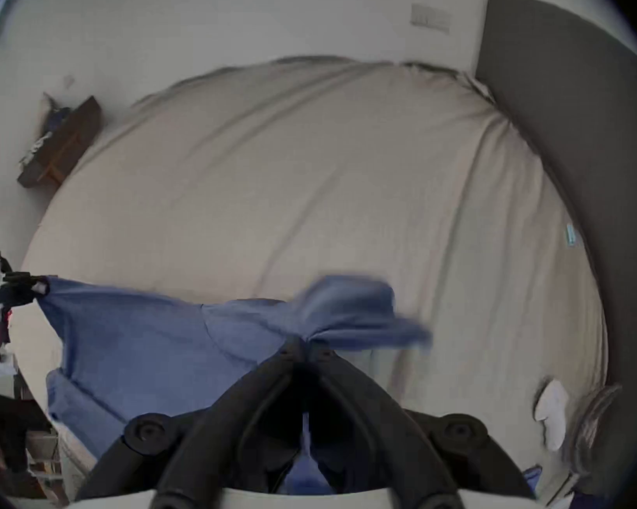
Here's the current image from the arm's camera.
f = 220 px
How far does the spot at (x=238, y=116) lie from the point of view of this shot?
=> From where the picture was taken, the spot at (x=238, y=116) is about 50.3 centimeters away.
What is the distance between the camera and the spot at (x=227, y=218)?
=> In this image, the depth of the spot at (x=227, y=218) is roughly 34.1 centimeters.
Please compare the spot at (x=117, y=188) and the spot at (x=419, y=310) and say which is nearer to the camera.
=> Between the spot at (x=117, y=188) and the spot at (x=419, y=310), the one that comes first in depth is the spot at (x=419, y=310).
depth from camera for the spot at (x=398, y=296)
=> The spot at (x=398, y=296) appears at a camera distance of 27.0 centimeters.
